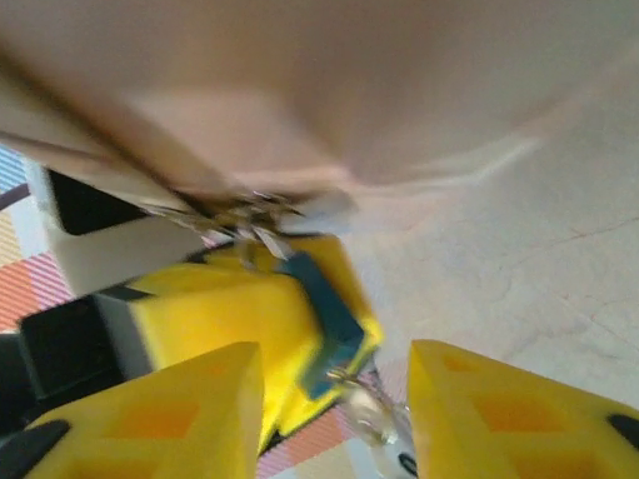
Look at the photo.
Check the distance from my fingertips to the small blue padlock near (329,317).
1.0 cm
